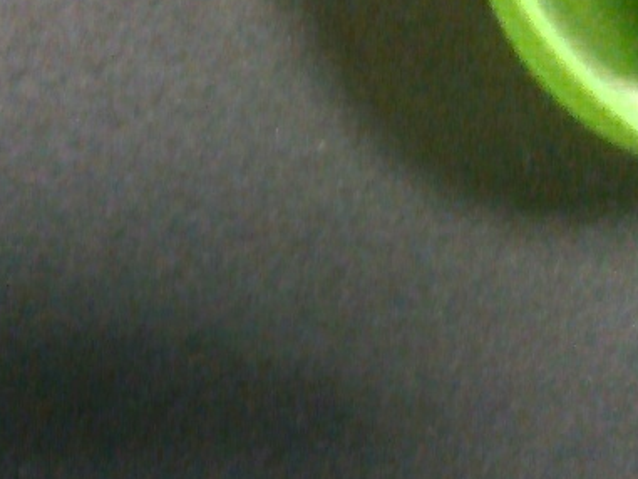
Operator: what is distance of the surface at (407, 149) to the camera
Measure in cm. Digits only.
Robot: 18.5
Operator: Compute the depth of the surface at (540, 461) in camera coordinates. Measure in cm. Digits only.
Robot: 18.2
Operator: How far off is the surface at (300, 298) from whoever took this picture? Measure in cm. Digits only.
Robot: 18.2
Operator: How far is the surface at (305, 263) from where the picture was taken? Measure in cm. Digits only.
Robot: 18.3
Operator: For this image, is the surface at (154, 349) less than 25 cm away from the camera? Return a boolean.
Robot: True
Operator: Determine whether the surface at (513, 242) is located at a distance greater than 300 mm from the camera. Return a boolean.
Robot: False
